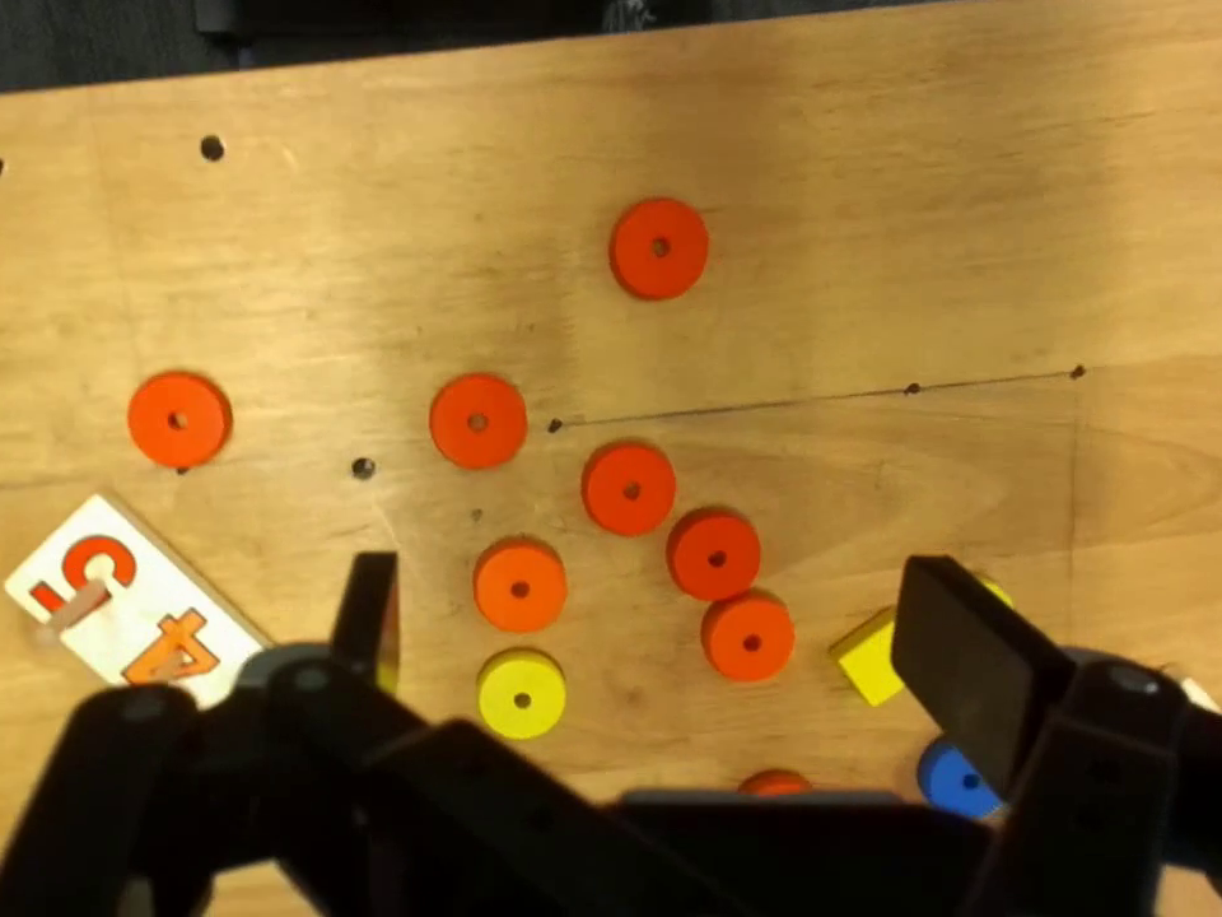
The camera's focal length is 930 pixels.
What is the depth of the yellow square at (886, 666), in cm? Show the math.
Actual size ≈ 3.2 cm
Edges: (858, 626), (902, 689)
Size in the image = √((902 - 858)² + (689 - 626)²) = 77 px
Depth = focal length · actual size / size in the image = 930 · 3.2 / 77 = 38.6 cm
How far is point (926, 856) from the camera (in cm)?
8.8
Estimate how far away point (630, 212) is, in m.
0.35
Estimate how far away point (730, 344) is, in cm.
36.5
